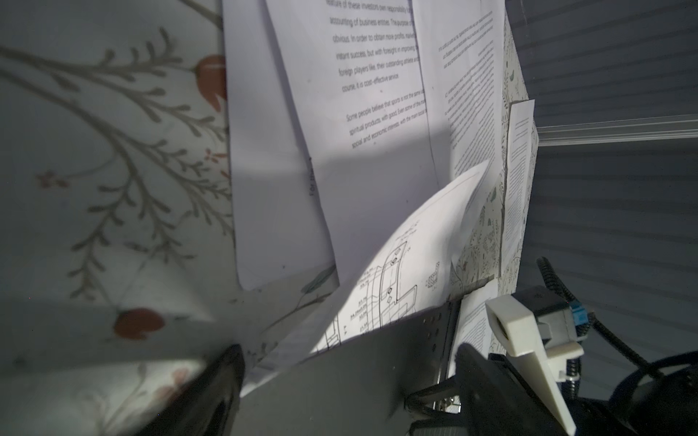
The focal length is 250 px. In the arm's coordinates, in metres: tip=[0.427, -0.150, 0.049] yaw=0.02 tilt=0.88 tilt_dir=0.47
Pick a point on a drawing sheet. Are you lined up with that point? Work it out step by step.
Drawing sheet: pixel (396, 264)
Spot straight below the gripper: (295, 327)
Gap right in the picture ~ 0.086 m
Gap up in the picture ~ 0.009 m
Picture right, in the arm's axes = (cos(yaw), sin(yaw)) = (cos(0.02), sin(0.02)) = (1.000, 0.020)
Picture up, in the arm's axes = (-sin(yaw), cos(yaw)) = (-0.020, 1.000)
Move = gap right * picture right + gap up * picture up = 0.086 * (1.000, 0.020) + 0.009 * (-0.020, 1.000) = (0.086, 0.011) m
Target = tip + move = (0.427, -0.150) + (0.086, 0.011) = (0.513, -0.139) m
Distance to move = sqrt(0.086**2 + 0.011**2) = 0.087 m
Lined up (within 0.02 m)? 0.087 >= 0.02, so no
